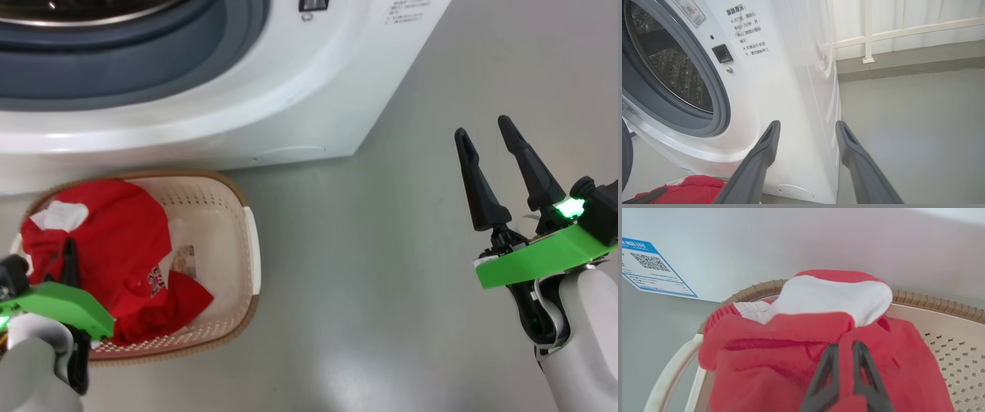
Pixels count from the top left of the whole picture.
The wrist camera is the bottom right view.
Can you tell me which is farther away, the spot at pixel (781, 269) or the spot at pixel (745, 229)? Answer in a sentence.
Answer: That would be the spot at pixel (781, 269).
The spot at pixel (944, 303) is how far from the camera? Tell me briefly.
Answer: Roughly 231mm from the viewpoint.
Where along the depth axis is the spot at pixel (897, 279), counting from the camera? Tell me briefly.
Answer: Roughly 246mm.
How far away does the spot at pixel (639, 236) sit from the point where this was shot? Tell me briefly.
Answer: Roughly 249mm.
